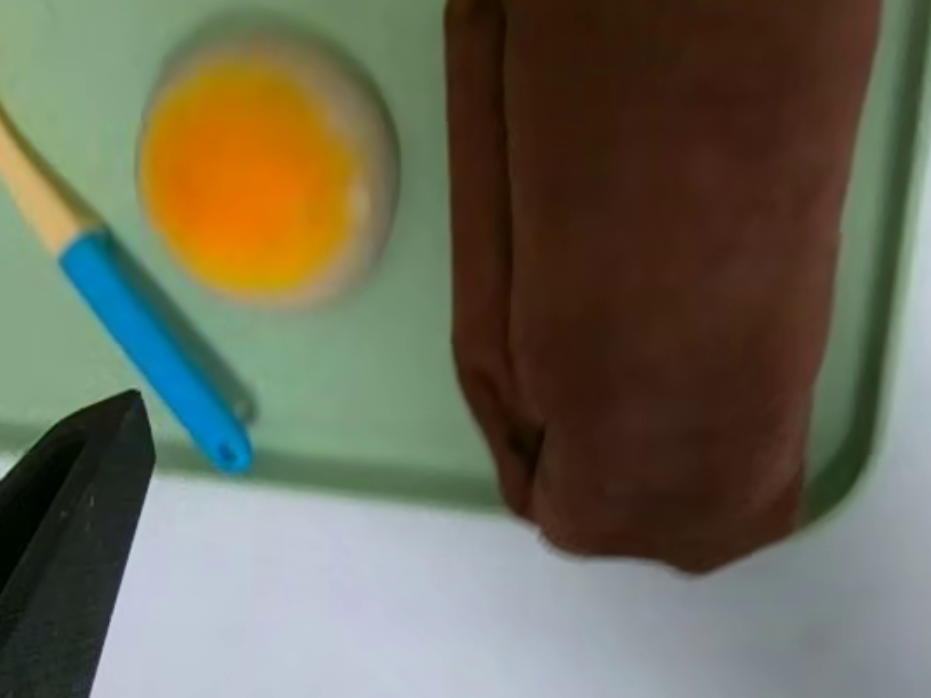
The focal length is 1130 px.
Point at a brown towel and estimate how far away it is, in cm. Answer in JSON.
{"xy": [655, 66], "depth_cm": 21.1}
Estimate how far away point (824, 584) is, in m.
0.302
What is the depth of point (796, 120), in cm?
21.8
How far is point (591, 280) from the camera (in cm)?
22.7
